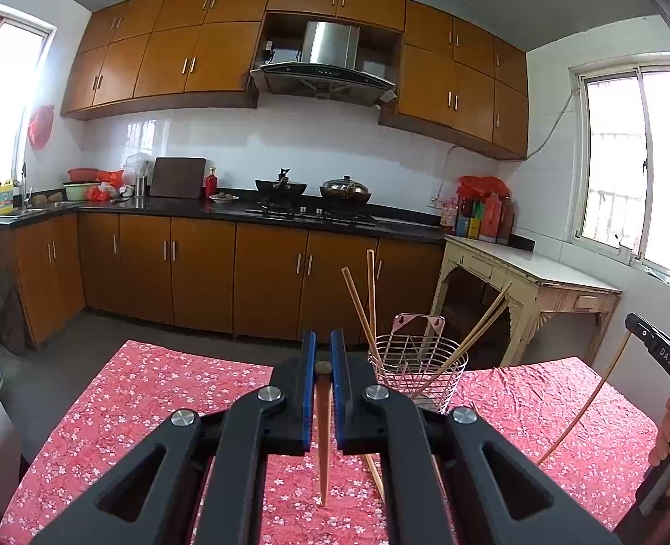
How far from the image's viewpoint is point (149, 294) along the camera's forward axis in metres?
1.421

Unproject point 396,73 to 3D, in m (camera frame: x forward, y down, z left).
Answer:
(1.458, -1.280, -0.410)

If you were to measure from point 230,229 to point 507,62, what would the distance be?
234.3 centimetres

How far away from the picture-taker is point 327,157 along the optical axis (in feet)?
6.108

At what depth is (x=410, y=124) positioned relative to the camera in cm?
168.6

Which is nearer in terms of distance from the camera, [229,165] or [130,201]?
[130,201]

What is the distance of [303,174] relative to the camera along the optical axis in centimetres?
187.6

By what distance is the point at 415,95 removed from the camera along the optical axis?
4.743 feet

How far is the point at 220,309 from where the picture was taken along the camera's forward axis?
150.9 centimetres

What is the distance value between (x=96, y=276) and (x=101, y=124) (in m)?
1.342

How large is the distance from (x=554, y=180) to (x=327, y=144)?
1.633m

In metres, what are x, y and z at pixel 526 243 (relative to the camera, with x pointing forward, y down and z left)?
(1.693, -0.202, -1.389)

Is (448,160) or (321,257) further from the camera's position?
(448,160)

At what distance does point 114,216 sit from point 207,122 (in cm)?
94.0

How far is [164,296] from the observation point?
1.437 metres

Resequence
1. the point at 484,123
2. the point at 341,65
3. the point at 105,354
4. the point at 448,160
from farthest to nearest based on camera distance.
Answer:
the point at 448,160
the point at 484,123
the point at 341,65
the point at 105,354

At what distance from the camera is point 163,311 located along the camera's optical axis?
146.8 cm

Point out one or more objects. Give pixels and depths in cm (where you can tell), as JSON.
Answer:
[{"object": "chopstick", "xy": [323, 436]}, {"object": "red floral tablecloth", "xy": [142, 404], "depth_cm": 31.3}, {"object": "wire utensil basket", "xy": [418, 370]}]
